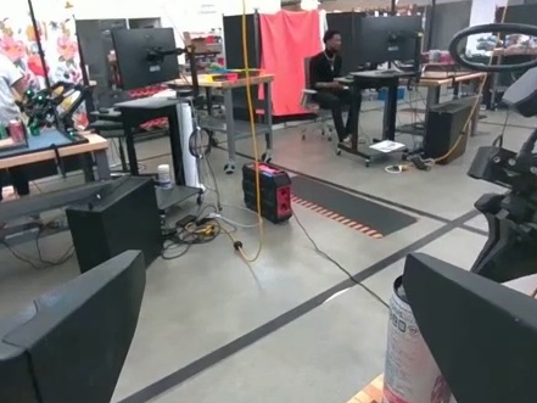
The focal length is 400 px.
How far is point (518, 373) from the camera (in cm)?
6.9
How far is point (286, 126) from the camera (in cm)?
606.4
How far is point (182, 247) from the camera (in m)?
2.910
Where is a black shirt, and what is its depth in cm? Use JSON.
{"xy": [326, 61], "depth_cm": 462.3}
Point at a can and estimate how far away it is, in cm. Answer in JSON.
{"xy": [415, 385], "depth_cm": 35.1}
